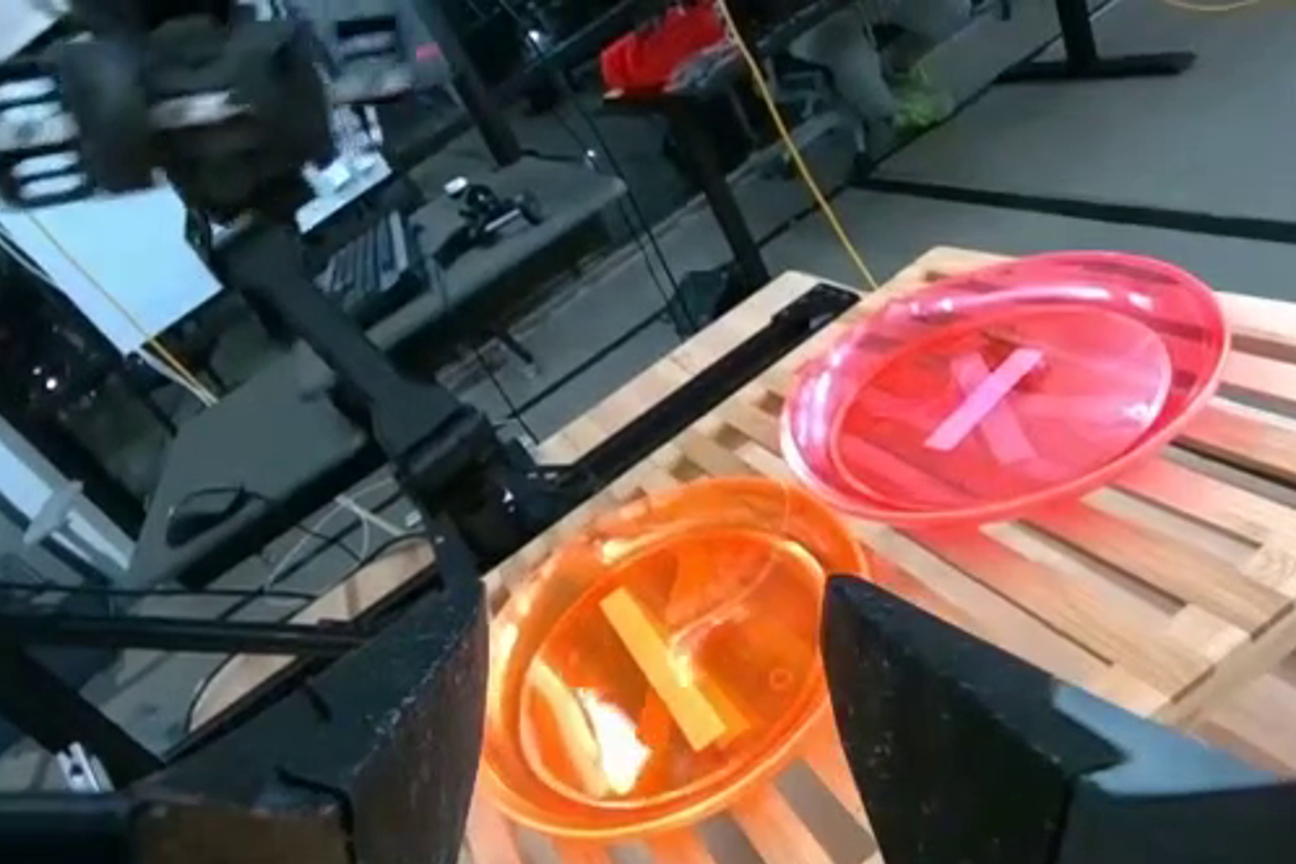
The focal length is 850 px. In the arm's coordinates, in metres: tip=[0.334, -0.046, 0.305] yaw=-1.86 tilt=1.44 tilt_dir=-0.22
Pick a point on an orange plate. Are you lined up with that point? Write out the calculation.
Orange plate: pixel (654, 654)
Where the gripper would land if lowered straight down: below the image
Offset right in the image ~ -0.056 m
Offset up in the image ~ 0.157 m
Image right, in the arm's axes = (cos(yaw), sin(yaw)) = (cos(-1.86), sin(-1.86)) = (-0.285, -0.958)
Image up, in the arm's axes = (-sin(yaw), cos(yaw)) = (0.958, -0.285)
Move = offset right * image right + offset up * image up = -0.056 * (-0.285, -0.958) + 0.157 * (0.958, -0.285) = (0.166, 0.009) m
Goal = tip + move = (0.334, -0.046) + (0.166, 0.009) = (0.500, -0.037) m
Distance to move = sqrt(0.166**2 + 0.009**2) = 0.166 m
Lined up (within 0.02 m)? 0.166 >= 0.02, so no
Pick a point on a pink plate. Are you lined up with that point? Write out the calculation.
Pink plate: pixel (1005, 391)
Where the gripper would land if lowered straight down: below the image
Offset right in the image ~ 0.104 m
Offset up in the image ~ 0.215 m
Image right, in the arm's axes = (cos(yaw), sin(yaw)) = (cos(-1.86), sin(-1.86)) = (-0.285, -0.958)
Image up, in the arm's axes = (-sin(yaw), cos(yaw)) = (0.958, -0.285)
Move = offset right * image right + offset up * image up = 0.104 * (-0.285, -0.958) + 0.215 * (0.958, -0.285) = (0.176, -0.161) m
Goal = tip + move = (0.334, -0.046) + (0.176, -0.161) = (0.510, -0.207) m
Distance to move = sqrt(0.176**2 + (-0.161)**2) = 0.239 m
Lined up (within 0.02 m)? 0.239 >= 0.02, so no
